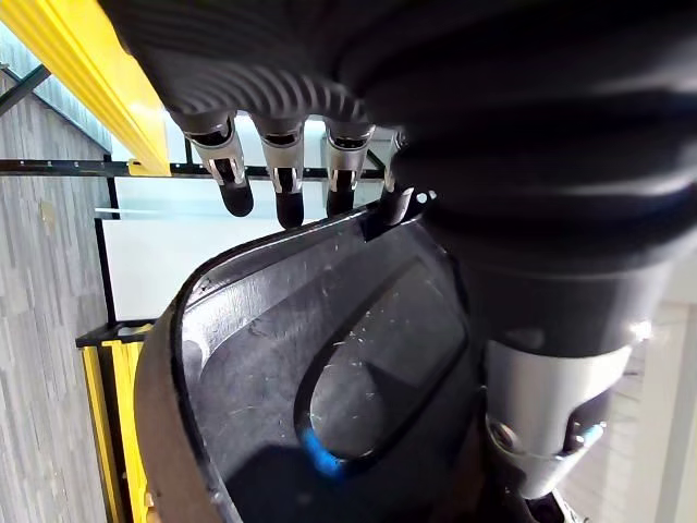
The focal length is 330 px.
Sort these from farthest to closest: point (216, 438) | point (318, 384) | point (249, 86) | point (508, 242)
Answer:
point (318, 384) > point (216, 438) > point (249, 86) > point (508, 242)

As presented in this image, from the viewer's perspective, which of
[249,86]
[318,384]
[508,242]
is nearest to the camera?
[508,242]

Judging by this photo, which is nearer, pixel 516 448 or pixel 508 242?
pixel 508 242

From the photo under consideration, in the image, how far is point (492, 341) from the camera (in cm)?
6.8

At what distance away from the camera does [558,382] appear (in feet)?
0.20

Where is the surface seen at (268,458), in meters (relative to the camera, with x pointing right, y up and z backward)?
(-0.032, -0.067, -0.118)

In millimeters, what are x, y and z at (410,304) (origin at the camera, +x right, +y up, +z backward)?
(31, -17, -186)

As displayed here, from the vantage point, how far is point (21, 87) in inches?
27.35

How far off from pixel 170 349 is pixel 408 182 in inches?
2.95

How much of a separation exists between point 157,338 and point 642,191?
113mm

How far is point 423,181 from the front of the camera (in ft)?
0.21

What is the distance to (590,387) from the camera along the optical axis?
6.1 cm

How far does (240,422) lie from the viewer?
11.6cm

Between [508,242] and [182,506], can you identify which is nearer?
[508,242]

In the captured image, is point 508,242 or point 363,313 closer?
point 508,242

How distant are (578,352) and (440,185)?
1.53 inches

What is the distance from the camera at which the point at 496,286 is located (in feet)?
0.20

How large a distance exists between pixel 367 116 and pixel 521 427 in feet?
0.25

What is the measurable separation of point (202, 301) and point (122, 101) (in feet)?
1.68

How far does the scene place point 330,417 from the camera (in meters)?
0.14

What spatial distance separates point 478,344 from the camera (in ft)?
0.25

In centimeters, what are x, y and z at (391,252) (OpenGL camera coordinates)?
(2.0, 1.2, -18.2)
